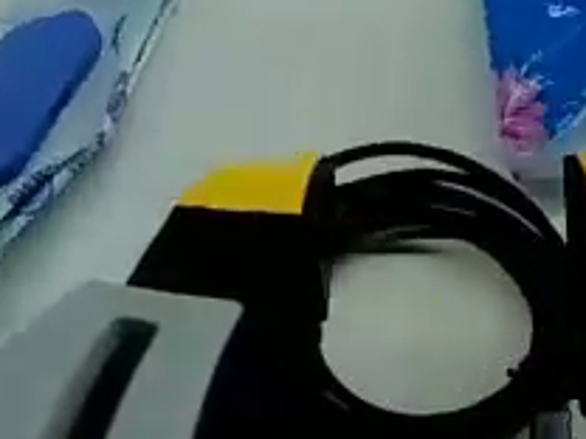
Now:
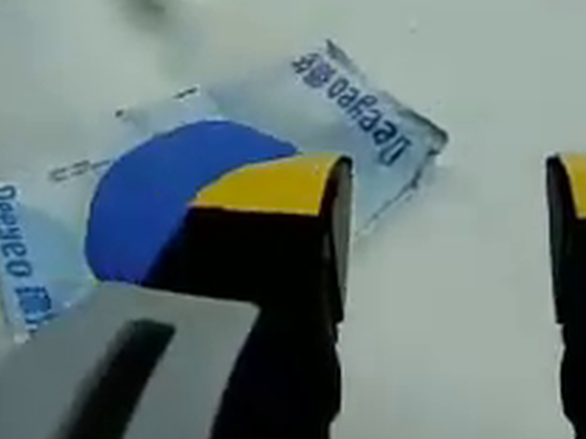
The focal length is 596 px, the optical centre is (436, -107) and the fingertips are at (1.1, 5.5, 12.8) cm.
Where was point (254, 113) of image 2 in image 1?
[38, 9]
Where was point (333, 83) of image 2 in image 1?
out of view
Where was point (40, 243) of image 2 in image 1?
out of view
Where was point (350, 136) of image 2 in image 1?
out of view
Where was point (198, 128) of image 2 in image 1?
[4, 40]
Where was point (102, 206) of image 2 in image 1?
out of view
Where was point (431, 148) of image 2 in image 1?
out of view
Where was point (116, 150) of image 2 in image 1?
out of view
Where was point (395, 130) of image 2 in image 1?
out of view
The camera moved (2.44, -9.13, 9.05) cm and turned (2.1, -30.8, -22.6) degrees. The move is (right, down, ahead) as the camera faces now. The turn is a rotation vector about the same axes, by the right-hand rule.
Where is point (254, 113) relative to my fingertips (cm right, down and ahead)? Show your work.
Match in image 1: (38, 9)
Lens distortion: too large to triangulate
Depth by eye ≈ 27.7 cm
Right of the camera ≈ -9.2 cm
Down from the camera ≈ 11.2 cm
Offset = (right, down, depth) - fingertips = (-9.2, 11.2, 27.7) - (1.1, 5.5, 12.8) = (-10.3, 5.7, 14.9) cm
Between the fingers? no
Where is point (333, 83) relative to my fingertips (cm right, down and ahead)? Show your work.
Match in image 1: out of view, so can't triangulate
Depth by eye ≈ 28.7 cm
Right of the camera ≈ -5.2 cm
Down from the camera ≈ 9.6 cm
Offset = (right, down, depth) - fingertips = (-5.2, 9.6, 28.7) - (1.1, 5.5, 12.8) = (-6.3, 4.1, 15.9) cm
Between the fingers? no
